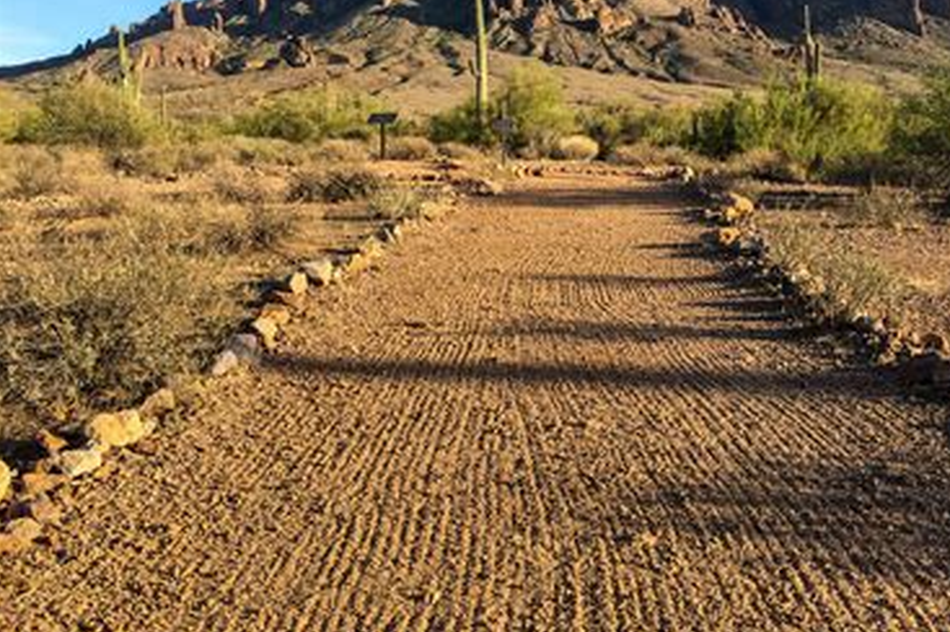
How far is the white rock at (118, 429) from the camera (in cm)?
582.4
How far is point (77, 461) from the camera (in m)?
5.340
